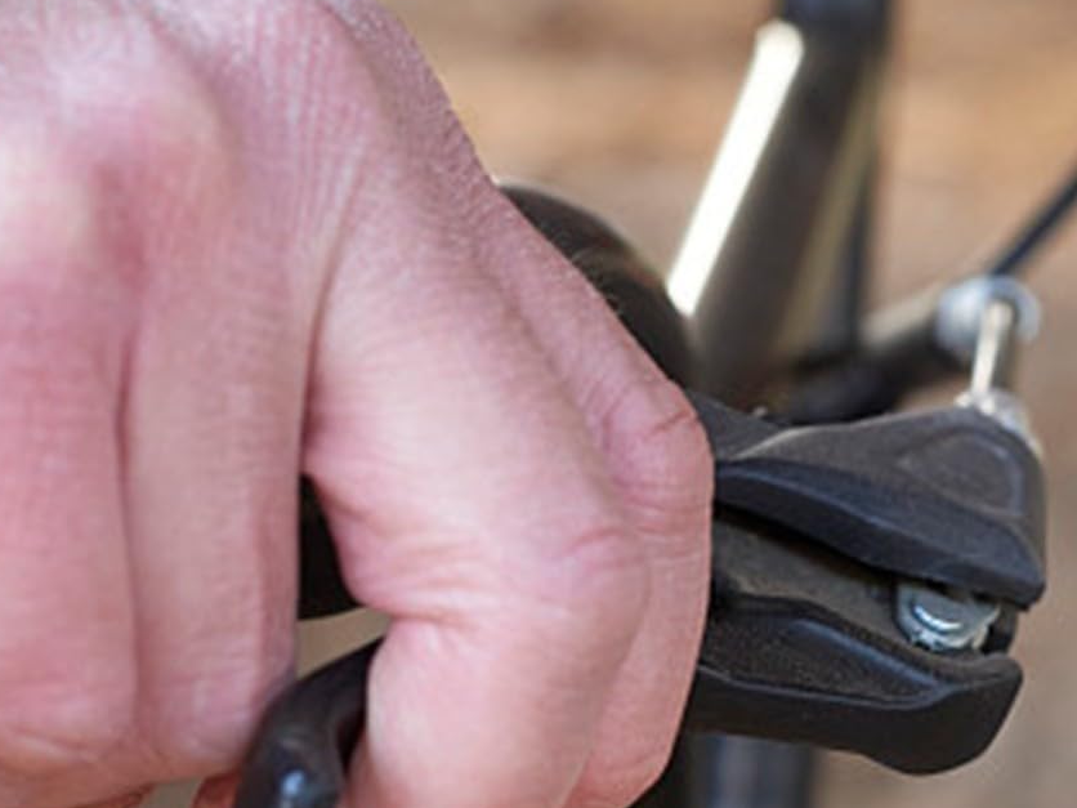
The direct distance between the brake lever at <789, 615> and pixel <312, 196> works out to 2.9 in.
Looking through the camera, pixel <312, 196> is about 17.2 in away.
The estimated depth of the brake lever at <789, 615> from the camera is 18.5 in.
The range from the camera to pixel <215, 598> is 17.3 in.
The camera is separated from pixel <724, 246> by 25.5 in.
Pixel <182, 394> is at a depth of 17.0 in.
